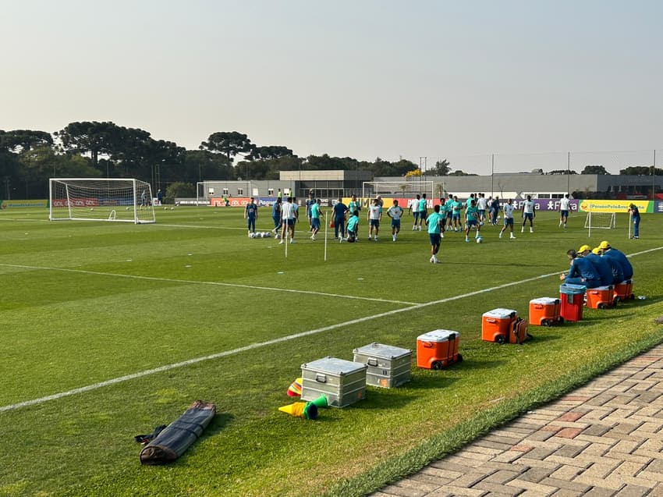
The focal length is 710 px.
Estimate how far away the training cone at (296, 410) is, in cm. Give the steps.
Endpoints: (278, 407), (317, 415)
True size ≈ 39.4 cm
Size in pixels = √((317 - 278)² + (415 - 407)²) = 40 px
Depth = focal length × true size / size in pixels = 710 × 39.4 / 40 = 699.4 cm
